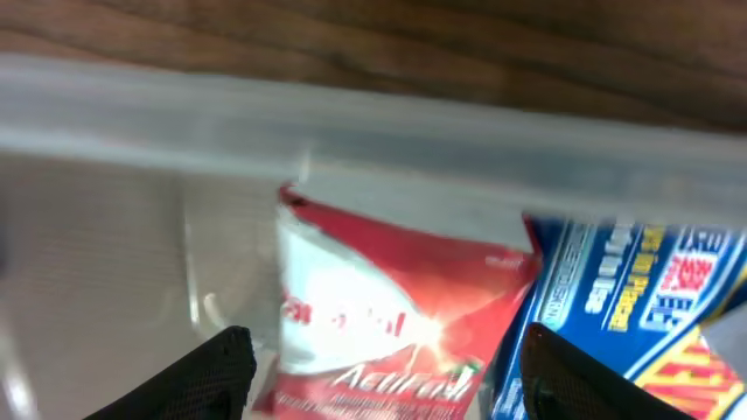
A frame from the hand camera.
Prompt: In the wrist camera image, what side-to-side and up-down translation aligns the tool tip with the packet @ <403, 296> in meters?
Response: Right 0.008 m / up 0.010 m

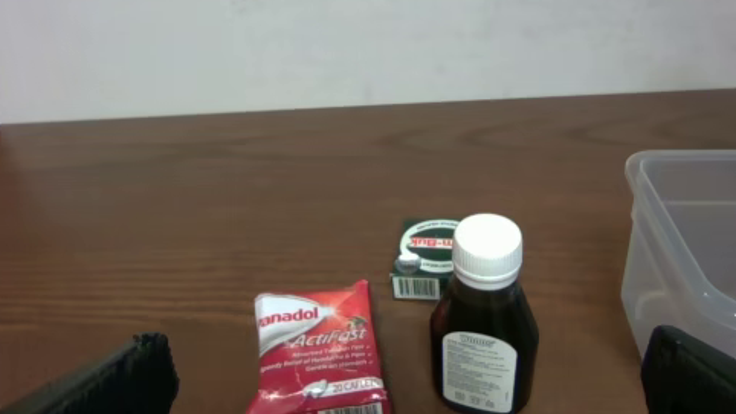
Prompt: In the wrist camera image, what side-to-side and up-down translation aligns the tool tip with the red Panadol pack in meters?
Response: Left 0.036 m / down 0.129 m

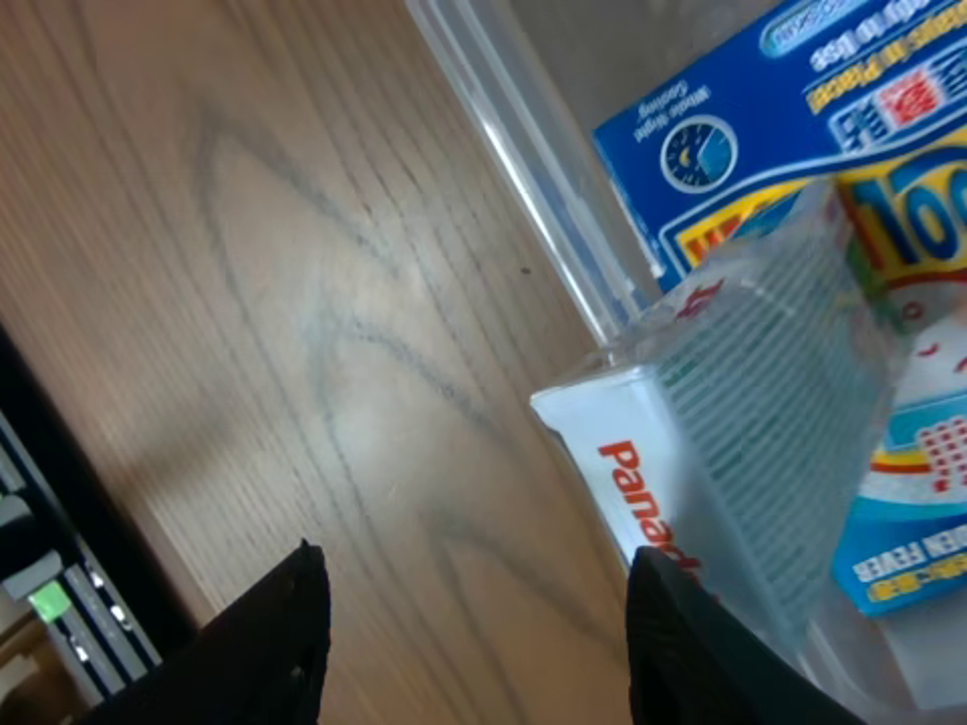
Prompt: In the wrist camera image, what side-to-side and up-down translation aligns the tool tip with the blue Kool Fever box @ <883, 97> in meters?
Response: Right 0.106 m / up 0.063 m

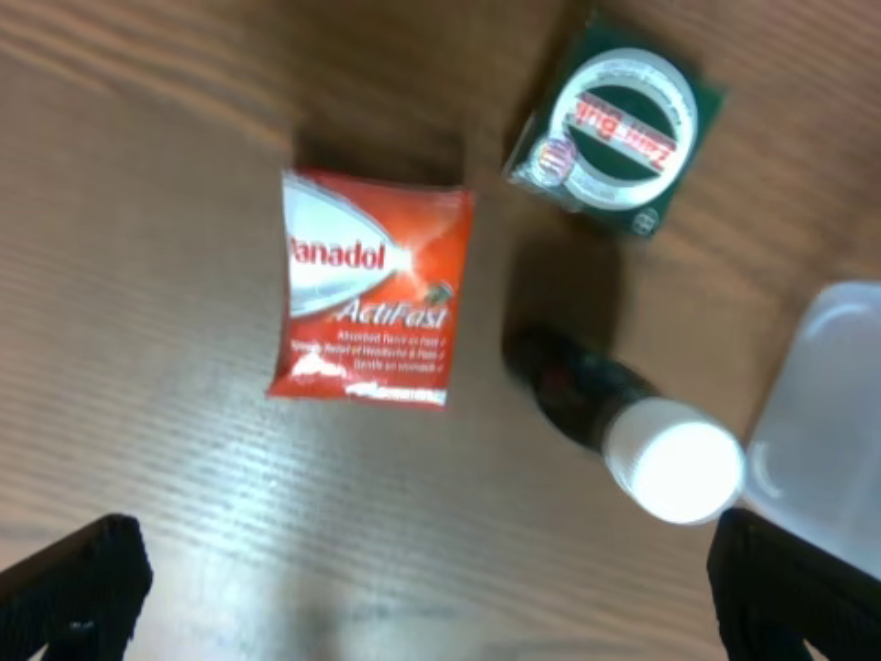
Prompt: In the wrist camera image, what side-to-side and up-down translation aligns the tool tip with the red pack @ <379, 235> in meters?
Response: Left 0.012 m / up 0.009 m

